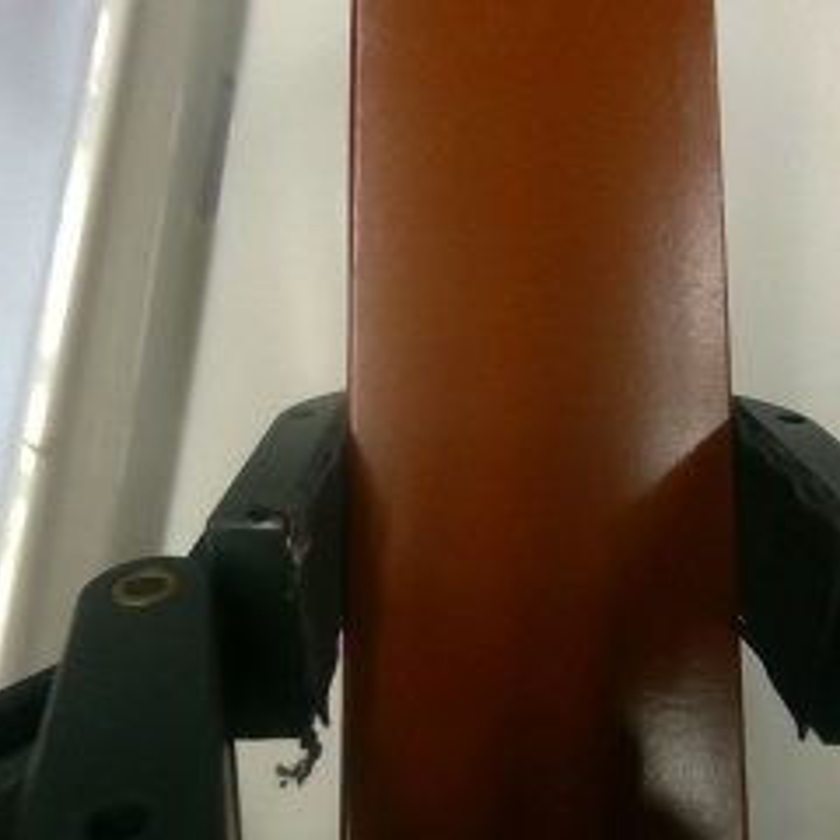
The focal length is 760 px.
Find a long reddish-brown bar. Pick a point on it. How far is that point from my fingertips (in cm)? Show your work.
Where the fingertips would meet: at (520, 464), depth ≈ 11.2 cm
Long reddish-brown bar: at (540, 708), depth ≈ 7.8 cm
Ahead = object depth − fingertip depth = 7.8 − 11.2 = -3.4 cm
Right of the fingertips ≈ -0.1 cm
Down from the fingertips ≈ 2.3 cm
Distance = √(ahead² + right² + down²) = √((-3.4)² + (-0.1)² + 2.3²) = 4.1 cm
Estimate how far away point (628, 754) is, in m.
0.077
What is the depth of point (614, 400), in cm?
8.1
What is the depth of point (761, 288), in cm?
18.4
